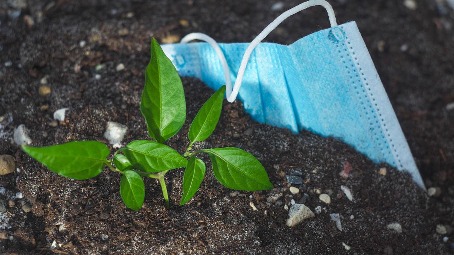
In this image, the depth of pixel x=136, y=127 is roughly thirty-two centimetres.
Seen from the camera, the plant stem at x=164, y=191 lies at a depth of twenty-nine centimetres.
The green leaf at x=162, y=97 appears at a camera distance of twenty-eight centimetres.
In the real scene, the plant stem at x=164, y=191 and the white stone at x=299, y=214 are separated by seven centimetres, point to point.
